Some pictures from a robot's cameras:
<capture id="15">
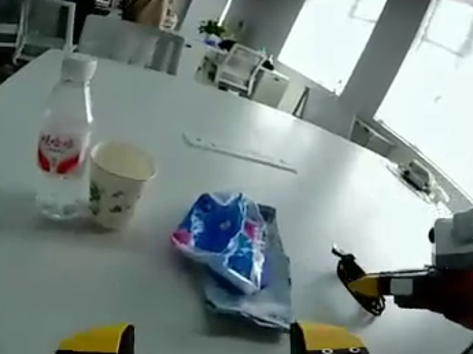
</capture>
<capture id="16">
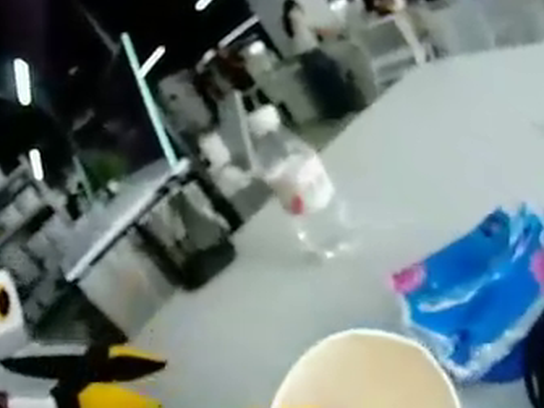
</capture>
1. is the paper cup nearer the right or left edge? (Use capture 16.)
Right.
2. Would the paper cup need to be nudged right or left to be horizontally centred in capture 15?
Right.
